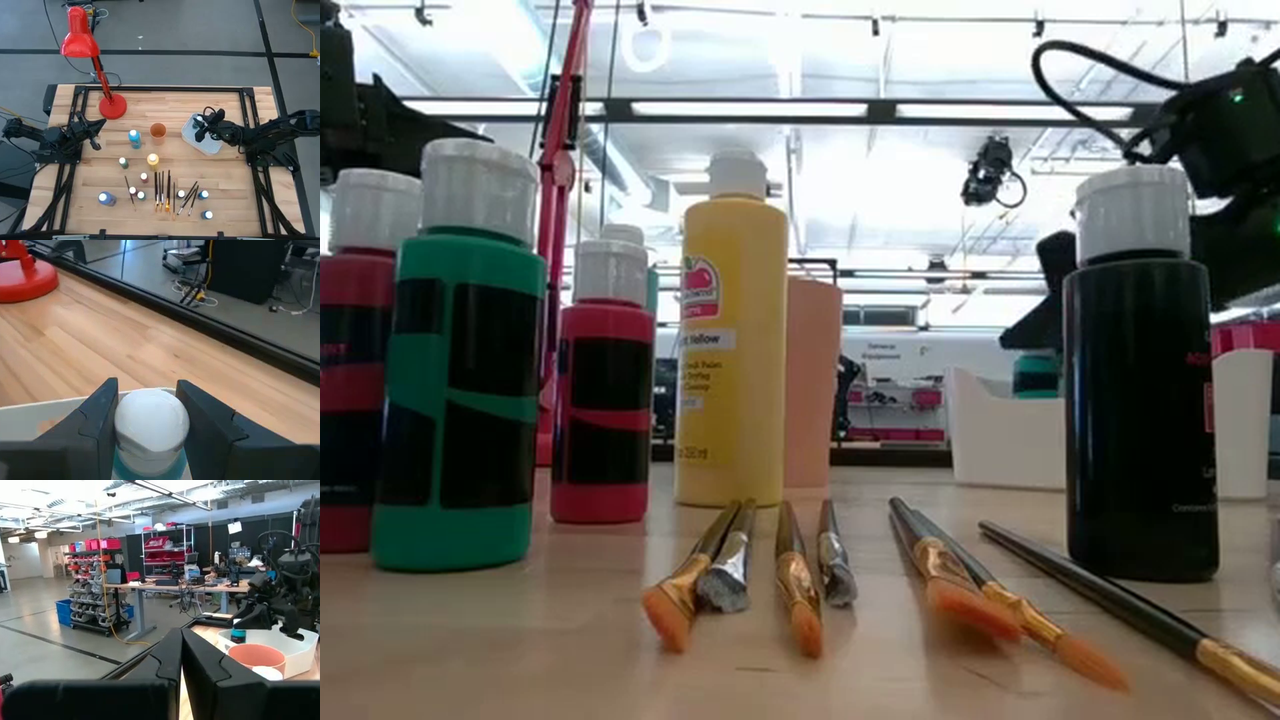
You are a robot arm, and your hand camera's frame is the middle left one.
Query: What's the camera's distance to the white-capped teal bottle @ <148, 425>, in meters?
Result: 0.084 m.
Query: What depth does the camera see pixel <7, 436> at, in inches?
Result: 5.1 in.
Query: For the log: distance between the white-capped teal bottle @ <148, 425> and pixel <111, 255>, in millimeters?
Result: 3440 mm.
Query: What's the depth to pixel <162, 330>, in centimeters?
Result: 34.3 cm.
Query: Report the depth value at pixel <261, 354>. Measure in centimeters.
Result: 30.6 cm.
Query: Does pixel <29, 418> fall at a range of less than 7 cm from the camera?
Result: No.
